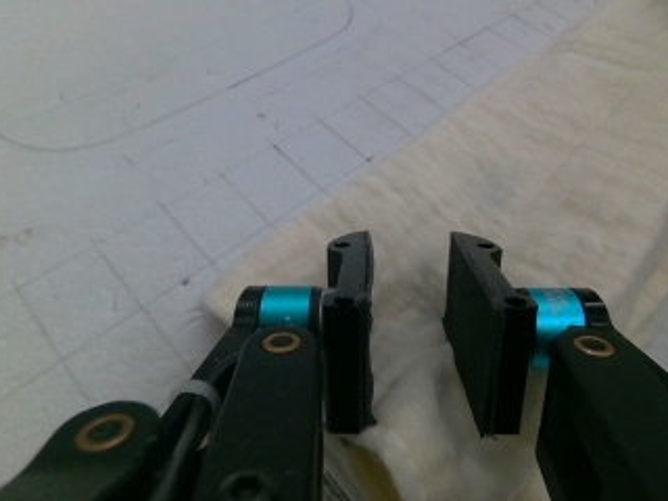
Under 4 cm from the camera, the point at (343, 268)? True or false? False
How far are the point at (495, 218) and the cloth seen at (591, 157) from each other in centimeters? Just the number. 5
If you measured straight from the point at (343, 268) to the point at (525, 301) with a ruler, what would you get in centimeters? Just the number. 3
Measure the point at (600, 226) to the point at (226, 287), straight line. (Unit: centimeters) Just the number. 10
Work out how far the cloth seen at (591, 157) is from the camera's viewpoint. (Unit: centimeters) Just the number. 14
